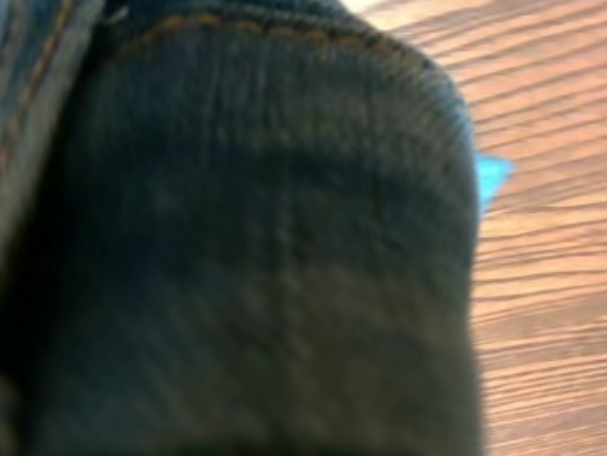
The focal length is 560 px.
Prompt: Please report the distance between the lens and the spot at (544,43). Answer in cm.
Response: 27.0

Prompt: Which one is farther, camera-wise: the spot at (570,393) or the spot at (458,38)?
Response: spot at (570,393)

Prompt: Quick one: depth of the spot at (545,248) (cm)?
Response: 29.5

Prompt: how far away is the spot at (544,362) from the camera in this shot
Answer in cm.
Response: 31.0

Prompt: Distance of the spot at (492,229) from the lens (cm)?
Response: 28.5

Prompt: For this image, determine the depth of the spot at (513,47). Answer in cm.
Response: 26.7

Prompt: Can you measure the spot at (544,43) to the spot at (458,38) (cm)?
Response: 4.3

